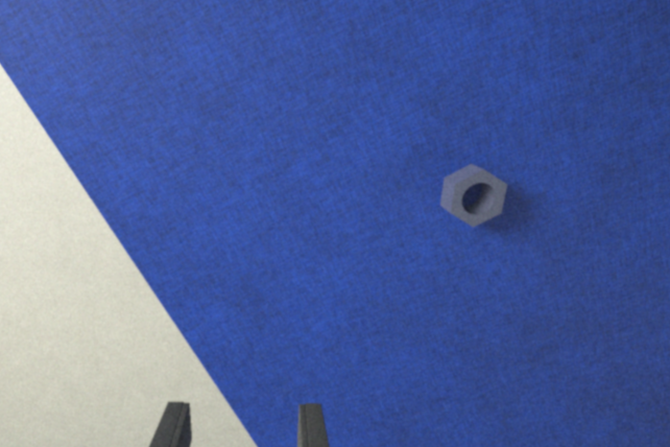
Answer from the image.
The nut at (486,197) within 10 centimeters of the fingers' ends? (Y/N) N
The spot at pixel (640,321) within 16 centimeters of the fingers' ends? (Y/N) N
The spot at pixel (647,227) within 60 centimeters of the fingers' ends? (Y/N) Y
